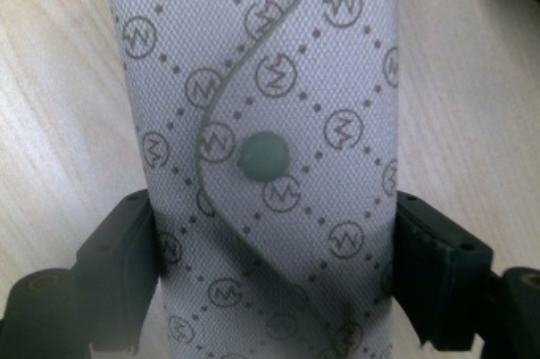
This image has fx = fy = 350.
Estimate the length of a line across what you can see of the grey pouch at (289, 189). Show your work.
Actual size ≈ 5.0 cm
Edge pixels: (150, 189), (394, 189)
Size in the image = 394 - 150 = 244 px
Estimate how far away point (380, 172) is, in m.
0.066
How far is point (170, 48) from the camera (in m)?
0.063
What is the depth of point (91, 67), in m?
0.097
